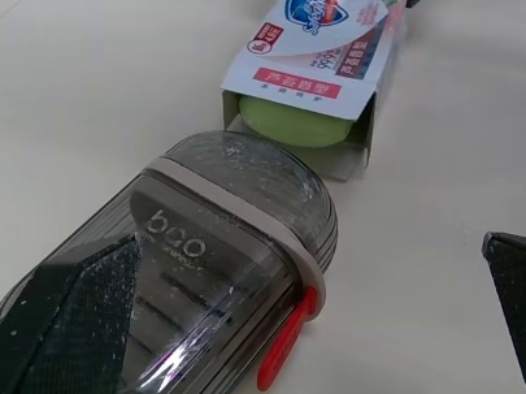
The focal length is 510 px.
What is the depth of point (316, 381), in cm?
15.6
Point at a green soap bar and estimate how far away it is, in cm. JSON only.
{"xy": [288, 125], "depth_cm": 20.0}
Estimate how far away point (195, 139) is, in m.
0.18
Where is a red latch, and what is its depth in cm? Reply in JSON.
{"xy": [303, 314], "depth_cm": 15.1}
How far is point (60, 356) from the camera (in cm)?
6.6
